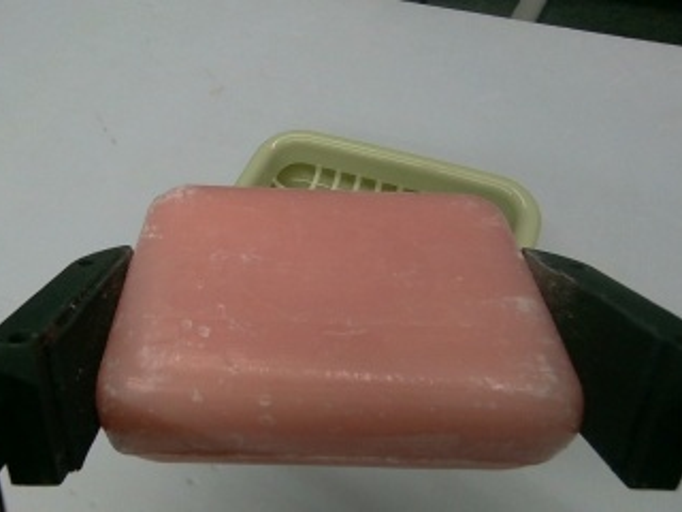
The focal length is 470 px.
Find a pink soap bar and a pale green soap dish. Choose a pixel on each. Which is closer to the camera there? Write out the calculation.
Pink soap bar: at (333, 336), depth ≈ 7.2 cm
Pale green soap dish: at (310, 161), depth ≈ 21.7 cm
Compare the depths: 7.2 < 21.7
Closer: pink soap bar
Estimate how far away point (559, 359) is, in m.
0.073
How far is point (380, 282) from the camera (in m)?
0.080
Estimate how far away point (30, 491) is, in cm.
17.9
